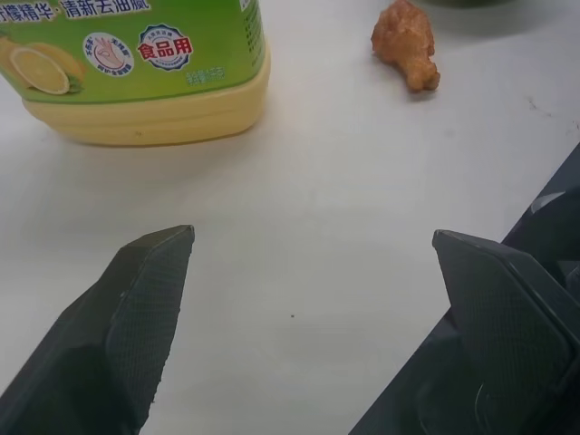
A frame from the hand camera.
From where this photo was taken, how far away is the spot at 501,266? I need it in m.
0.069
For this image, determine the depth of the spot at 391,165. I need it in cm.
20.0
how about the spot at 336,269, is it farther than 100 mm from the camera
yes
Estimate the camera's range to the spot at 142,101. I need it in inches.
7.8
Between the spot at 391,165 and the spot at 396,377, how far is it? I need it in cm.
11.1
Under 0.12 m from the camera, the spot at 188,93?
no
